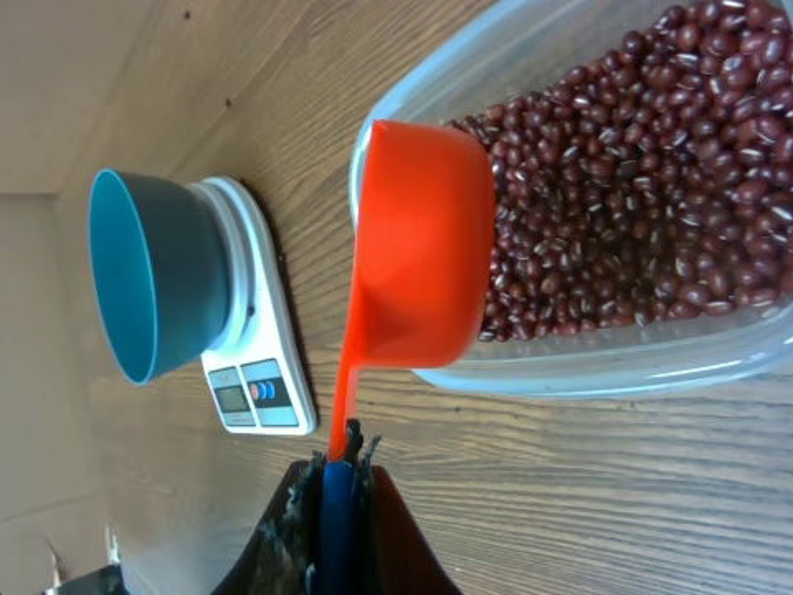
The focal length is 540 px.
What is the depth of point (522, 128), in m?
0.199
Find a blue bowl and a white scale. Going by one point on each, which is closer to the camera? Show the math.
Blue bowl: at (157, 248), depth ≈ 35.2 cm
White scale: at (253, 369), depth ≈ 43.7 cm
Compare the depths: 35.2 < 43.7
Closer to the camera: blue bowl
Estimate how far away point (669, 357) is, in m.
0.135
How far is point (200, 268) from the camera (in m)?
0.376
